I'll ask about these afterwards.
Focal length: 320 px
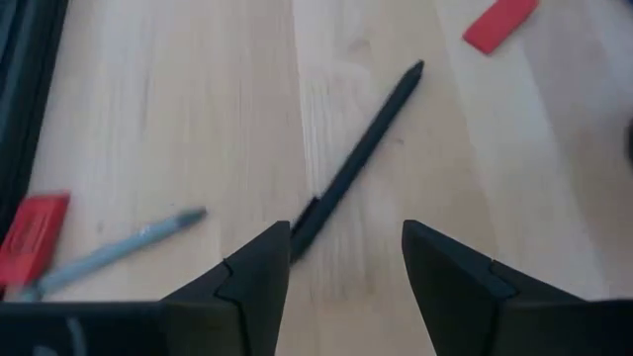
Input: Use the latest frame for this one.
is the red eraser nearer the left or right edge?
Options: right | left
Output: left
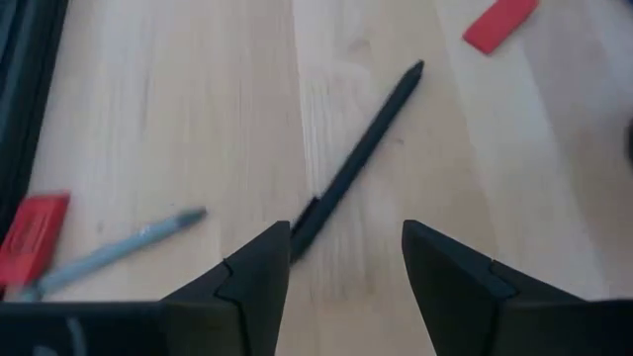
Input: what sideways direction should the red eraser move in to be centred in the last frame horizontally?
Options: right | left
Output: right
